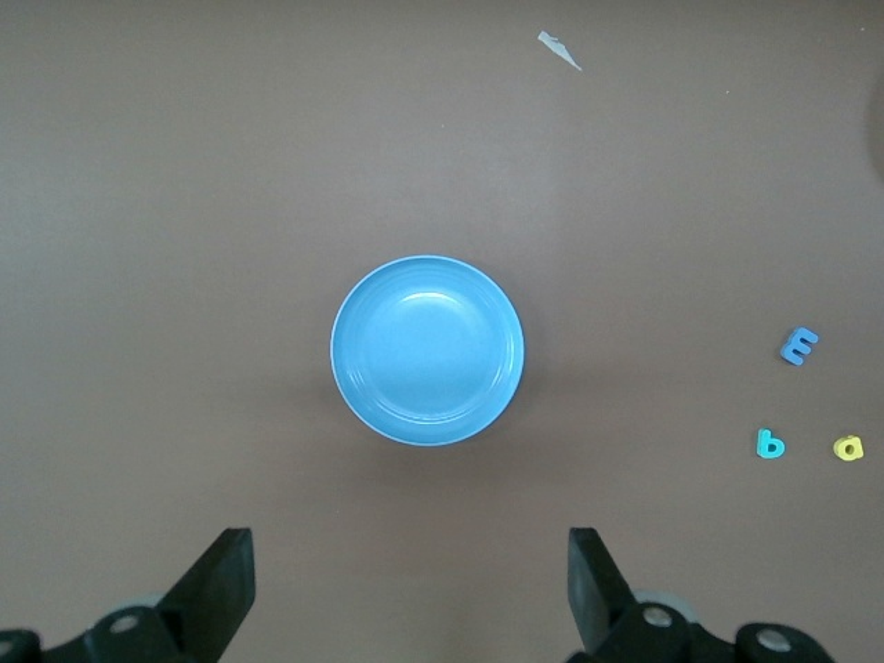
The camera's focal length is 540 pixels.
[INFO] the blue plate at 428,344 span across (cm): 19.6
